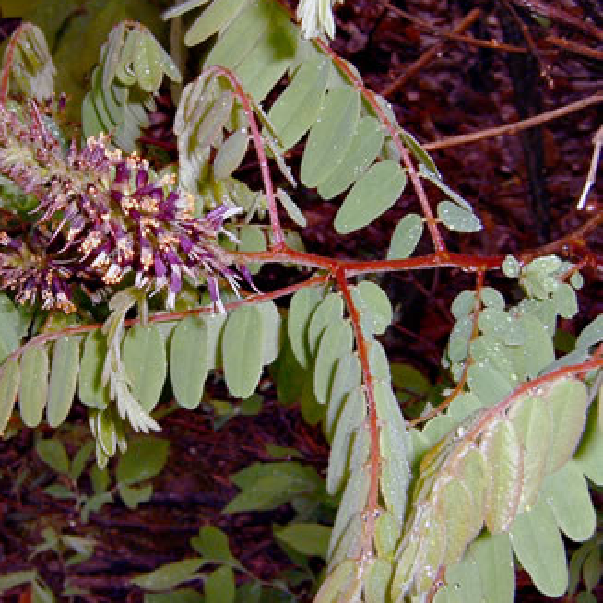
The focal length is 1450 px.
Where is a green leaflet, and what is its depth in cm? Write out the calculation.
Location: (502, 474)
Edges: (500, 532), (504, 419)
Size in pixels = √((504 - 500)² + (532 - 419)²) = 113 px
True size ≈ 2.2 cm
Depth = focal length × true size / size in pixels = 1450 × 2.2 / 113 = 28.2 cm
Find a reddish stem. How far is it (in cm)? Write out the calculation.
Location: (395, 139)
Edges: (319, 39), (445, 251)
Size in pixels = √((445 - 319)² + (251 - 39)²) = 247 px
True size ≈ 6.2 cm
Depth = focal length × true size / size in pixels = 1450 × 6.2 / 247 = 36.4 cm
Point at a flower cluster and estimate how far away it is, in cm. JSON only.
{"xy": [91, 211], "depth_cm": 30.8}
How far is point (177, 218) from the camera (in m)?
0.310
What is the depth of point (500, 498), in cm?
27.8
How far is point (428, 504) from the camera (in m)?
0.274
